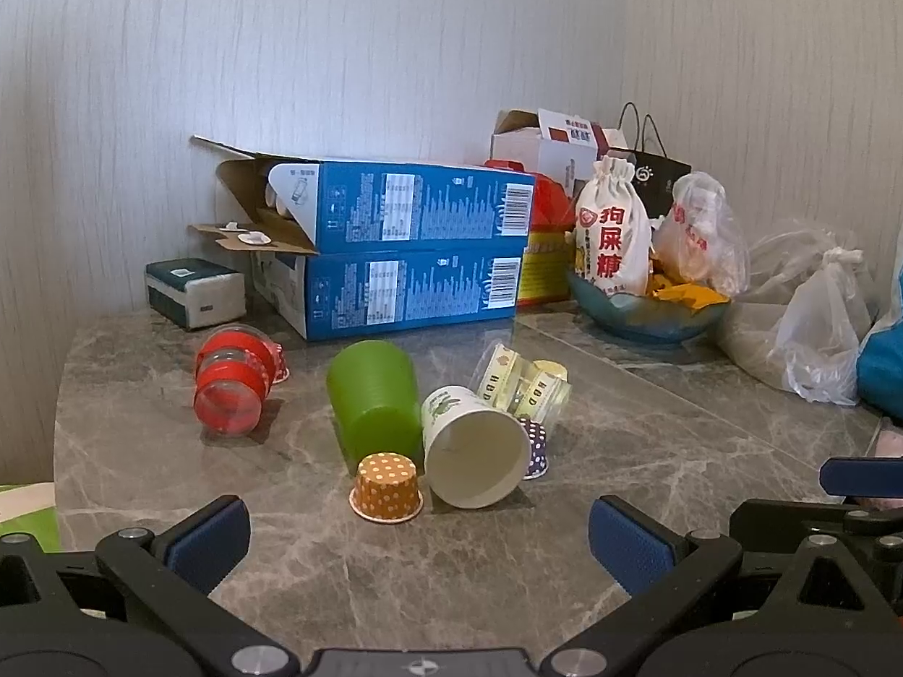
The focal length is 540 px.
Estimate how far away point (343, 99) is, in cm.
75.9
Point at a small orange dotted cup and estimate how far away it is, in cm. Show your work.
Position in the image: (383, 496)
Edge pixels: (386, 452), (386, 523)
Apparent size = 523 − 452 = 71 px
Real size ≈ 4.7 cm
Distance = focal length × real size / apparent size = 540 × 4.7 / 71 = 35.7 cm
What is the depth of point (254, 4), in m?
0.617
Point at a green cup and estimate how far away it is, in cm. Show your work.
Position in the image: (371, 384)
Edge pixels: (333, 409), (418, 398)
Apparent size = √((418 − 333)² + (409 − 398)²) = 86 px
Real size ≈ 6.2 cm
Distance = focal length × real size / apparent size = 540 × 6.2 / 86 = 38.9 cm
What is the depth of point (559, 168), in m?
0.878
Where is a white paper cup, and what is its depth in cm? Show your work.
Position in the image: (476, 446)
Edge pixels: (425, 449), (529, 443)
Apparent size = √((529 − 425)² + (449 − 443)²) = 104 px
Real size ≈ 6.9 cm
Distance = focal length × real size / apparent size = 540 × 6.9 / 104 = 35.8 cm
